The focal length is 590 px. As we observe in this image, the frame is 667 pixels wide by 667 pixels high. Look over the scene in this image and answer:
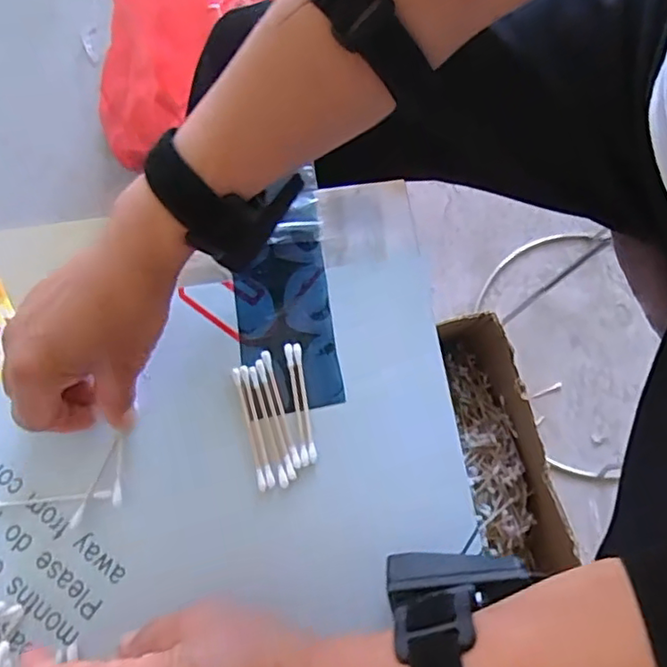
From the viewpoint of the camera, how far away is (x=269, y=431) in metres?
0.367

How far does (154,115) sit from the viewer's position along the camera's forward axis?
2.607 feet

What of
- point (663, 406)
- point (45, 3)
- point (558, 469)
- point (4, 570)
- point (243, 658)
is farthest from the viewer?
point (45, 3)

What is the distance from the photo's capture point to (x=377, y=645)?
272 millimetres

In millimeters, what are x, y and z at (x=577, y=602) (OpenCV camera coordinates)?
(101, 109, 254)

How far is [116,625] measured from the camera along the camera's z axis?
0.341 m

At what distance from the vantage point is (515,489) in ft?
2.371

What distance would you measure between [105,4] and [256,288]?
91.3 cm

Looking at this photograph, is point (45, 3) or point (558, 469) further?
point (45, 3)

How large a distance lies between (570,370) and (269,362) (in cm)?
60.1

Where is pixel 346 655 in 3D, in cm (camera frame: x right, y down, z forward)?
(0.6, 13.8, 27.1)

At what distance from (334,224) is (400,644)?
9.65 inches

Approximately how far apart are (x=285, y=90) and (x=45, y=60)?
1.053 metres

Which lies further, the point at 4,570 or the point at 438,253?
the point at 438,253

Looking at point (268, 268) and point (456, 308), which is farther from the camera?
point (456, 308)

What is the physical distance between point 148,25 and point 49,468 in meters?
0.658

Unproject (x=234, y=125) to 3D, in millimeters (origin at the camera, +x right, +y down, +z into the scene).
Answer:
(-45, -96, 264)

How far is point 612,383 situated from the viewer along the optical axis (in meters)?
0.837

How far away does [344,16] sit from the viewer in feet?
0.785

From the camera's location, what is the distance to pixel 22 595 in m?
0.344

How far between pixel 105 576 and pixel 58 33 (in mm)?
1040

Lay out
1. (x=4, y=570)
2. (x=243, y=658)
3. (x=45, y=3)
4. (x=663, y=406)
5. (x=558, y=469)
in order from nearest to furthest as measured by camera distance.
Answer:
(x=243, y=658)
(x=4, y=570)
(x=663, y=406)
(x=558, y=469)
(x=45, y=3)

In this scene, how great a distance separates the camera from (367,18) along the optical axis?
23.9 centimetres
